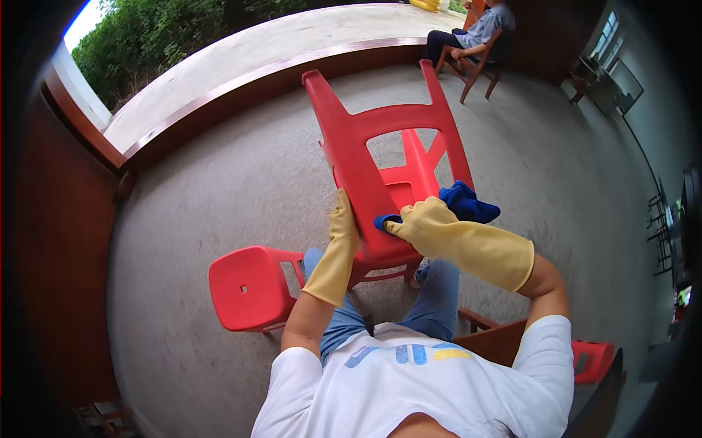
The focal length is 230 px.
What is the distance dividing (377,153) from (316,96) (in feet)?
3.211

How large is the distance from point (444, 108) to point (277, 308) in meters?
0.786

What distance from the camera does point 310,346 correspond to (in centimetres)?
33.1

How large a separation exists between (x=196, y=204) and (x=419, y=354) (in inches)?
64.67

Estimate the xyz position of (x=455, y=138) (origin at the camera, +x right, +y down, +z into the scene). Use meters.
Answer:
(0.235, -0.200, 0.475)

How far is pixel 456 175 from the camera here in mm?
450

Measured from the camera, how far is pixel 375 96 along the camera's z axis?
174.0cm

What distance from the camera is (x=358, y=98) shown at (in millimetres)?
1731

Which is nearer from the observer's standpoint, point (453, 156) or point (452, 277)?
point (453, 156)

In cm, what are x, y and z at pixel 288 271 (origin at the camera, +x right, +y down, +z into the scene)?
(-38.8, 28.2, 120.7)

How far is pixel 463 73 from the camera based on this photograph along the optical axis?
183.1 cm

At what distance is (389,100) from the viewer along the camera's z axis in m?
1.691

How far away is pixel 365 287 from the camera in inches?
45.83

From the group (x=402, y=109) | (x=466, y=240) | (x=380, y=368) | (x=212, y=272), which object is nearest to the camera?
(x=380, y=368)

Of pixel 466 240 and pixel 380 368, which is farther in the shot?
pixel 466 240

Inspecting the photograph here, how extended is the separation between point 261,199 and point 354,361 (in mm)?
1241

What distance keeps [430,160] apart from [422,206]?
17.40 inches

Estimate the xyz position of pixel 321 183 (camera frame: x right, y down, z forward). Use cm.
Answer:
(-22.4, -23.7, 138.9)

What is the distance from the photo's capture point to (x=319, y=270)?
0.405 m

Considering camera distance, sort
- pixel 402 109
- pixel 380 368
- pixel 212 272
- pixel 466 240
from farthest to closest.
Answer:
1. pixel 212 272
2. pixel 402 109
3. pixel 466 240
4. pixel 380 368

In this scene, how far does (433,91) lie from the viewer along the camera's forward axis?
48.4cm

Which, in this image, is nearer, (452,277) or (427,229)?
(427,229)

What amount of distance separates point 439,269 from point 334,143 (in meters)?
0.553
